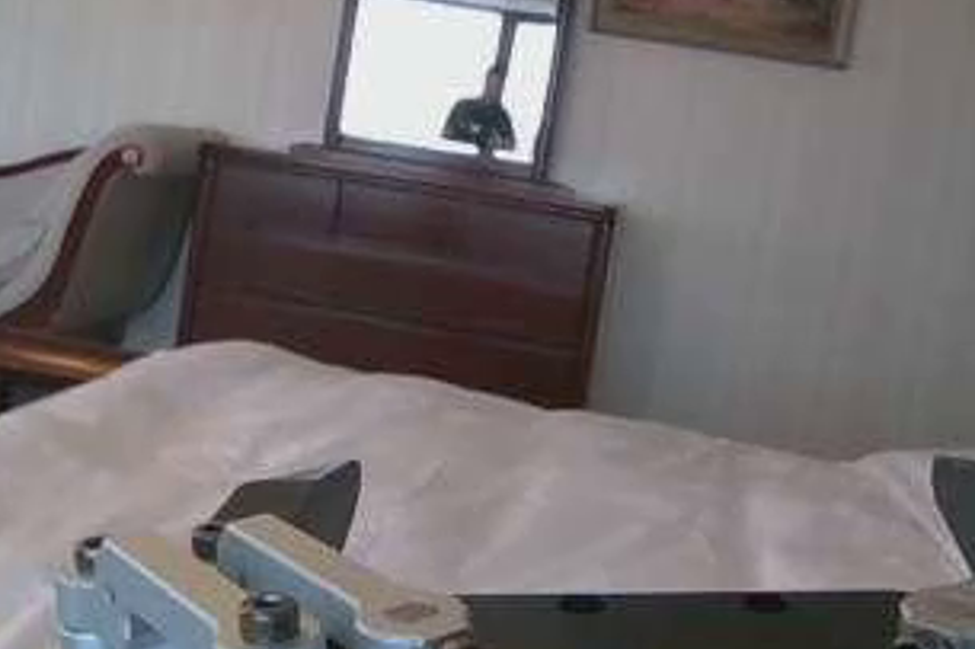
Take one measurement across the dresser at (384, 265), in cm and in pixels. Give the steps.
Actual span ≈ 109.8 cm
Endpoints: (193, 232), (599, 304)
Apparent span = √((599 − 193)² + (304 − 232)²) = 412 px
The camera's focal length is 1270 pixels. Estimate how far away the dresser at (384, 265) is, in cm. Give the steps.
Distance from the camera = focal length × actual span / apparent span = 1270 × 109.8 / 412 = 338.5 cm
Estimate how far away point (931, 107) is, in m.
3.695
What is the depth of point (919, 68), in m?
3.693
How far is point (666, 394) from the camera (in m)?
3.757
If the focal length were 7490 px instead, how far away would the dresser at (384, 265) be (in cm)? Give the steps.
Distance from the camera = focal length × actual span / apparent span = 7490 × 109.8 / 412 = 1996.1 cm
